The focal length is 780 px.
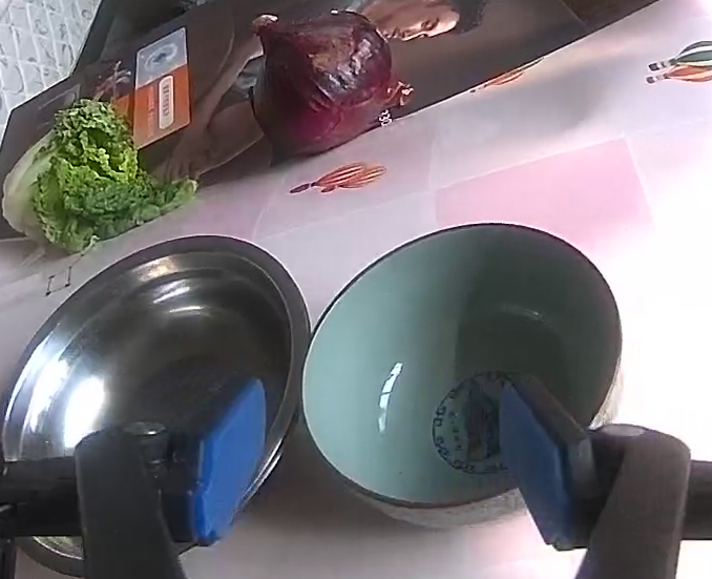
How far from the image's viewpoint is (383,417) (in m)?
0.299

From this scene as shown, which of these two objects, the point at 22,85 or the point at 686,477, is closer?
the point at 686,477

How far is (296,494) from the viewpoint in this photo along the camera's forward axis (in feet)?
1.038

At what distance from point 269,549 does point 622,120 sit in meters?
0.260

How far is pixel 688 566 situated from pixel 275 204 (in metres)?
0.307

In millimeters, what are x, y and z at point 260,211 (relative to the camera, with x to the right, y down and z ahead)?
(-55, -45, 455)

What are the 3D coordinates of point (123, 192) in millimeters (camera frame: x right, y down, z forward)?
(-165, -66, 538)

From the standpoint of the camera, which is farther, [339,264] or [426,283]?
[339,264]

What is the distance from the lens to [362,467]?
279 millimetres

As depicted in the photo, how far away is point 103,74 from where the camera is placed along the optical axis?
75.4cm

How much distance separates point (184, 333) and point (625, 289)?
7.80 inches

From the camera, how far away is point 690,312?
29.1 cm

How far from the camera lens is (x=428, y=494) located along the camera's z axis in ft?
0.915

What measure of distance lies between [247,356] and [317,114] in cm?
19.2

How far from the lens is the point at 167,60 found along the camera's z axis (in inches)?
28.01

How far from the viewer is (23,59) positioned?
1026mm

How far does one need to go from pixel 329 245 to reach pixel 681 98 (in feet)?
0.637

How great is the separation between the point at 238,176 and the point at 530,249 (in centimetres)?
30.6

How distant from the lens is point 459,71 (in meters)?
0.526

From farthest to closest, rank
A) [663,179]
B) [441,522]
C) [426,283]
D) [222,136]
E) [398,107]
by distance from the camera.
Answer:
[222,136]
[398,107]
[663,179]
[426,283]
[441,522]

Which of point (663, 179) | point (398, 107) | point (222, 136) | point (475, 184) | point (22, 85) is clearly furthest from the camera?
point (22, 85)

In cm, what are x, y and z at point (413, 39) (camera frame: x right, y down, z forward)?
(4.3, -18.9, 57.4)

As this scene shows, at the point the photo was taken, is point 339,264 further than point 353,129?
No
